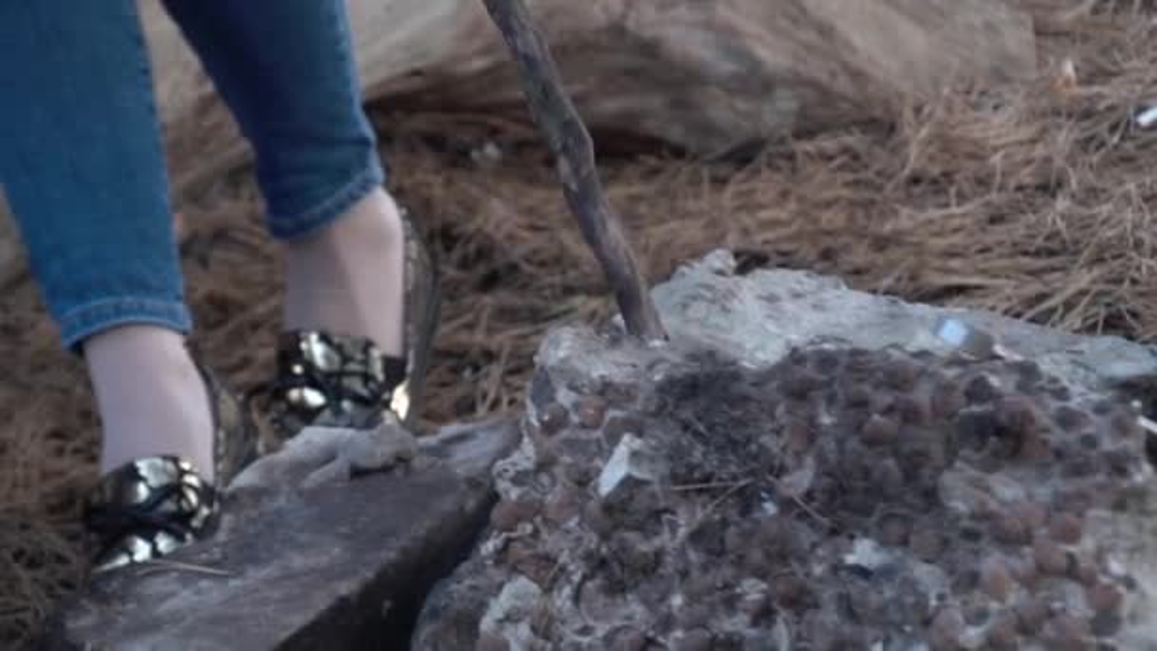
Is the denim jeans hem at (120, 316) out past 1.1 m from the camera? Yes
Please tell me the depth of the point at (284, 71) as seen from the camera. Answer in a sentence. It's roughly 2.9 m from the lens.
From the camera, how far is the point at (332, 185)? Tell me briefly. Close to 3.0 m.
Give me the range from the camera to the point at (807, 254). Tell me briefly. Estimated at 3.4 m.
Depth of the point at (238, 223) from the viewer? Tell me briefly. About 3.9 m from the camera.
